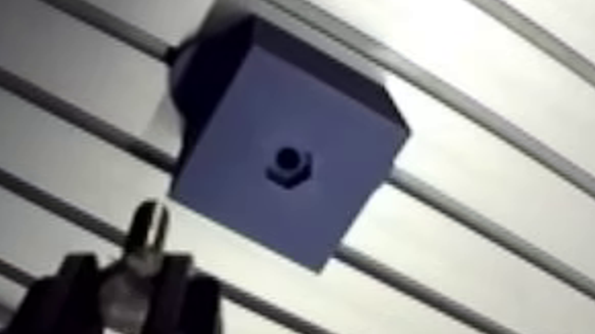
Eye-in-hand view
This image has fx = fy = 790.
Between the point at (7, 37) and the point at (512, 89), what's the distance, in cm? Answer: About 25.3 cm
Need depth of the point at (7, 37) from the camera. I need it in cm. Answer: About 36.5 cm
quick q: the point at (138, 15) under 61 cm from the cam? (yes/no) Answer: Yes
From this vantage point, how far off is the point at (442, 197), in cm? Answer: About 41.2 cm
Work out how far the point at (3, 316) is from the camera's viewpoint. I need it in cm. Answer: About 41.4 cm
quick q: the point at (9, 91) under 22 cm from the cam? (yes/no) Answer: No
In three-dimensional space, how far apart are the point at (442, 197) and the point at (561, 80), in cm? Answer: About 8.8 cm
I'd like the distance from the camera to the point at (561, 80). I need it in cm. Answer: About 38.4 cm
